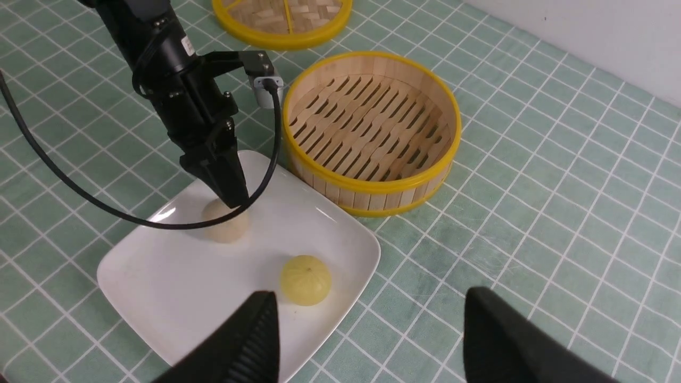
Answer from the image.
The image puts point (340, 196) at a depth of 22.3 inches.
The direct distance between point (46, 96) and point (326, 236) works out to 17.9 inches.
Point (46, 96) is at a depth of 26.8 inches.
